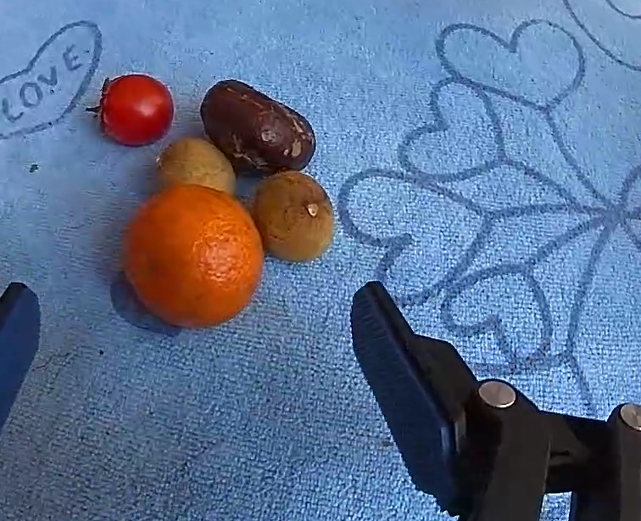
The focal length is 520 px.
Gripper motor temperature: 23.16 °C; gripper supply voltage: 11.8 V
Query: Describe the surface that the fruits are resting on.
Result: They are on a blue cloth printed with darker outlines of hearts and the word LOVE.
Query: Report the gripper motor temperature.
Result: 23.16 °C
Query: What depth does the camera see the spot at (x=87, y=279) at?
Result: 156 millimetres
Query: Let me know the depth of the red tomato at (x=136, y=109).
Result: 173 millimetres
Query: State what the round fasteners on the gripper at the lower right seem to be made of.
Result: They seem to be made of silvery metal.
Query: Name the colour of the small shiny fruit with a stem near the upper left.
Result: It is bright red.
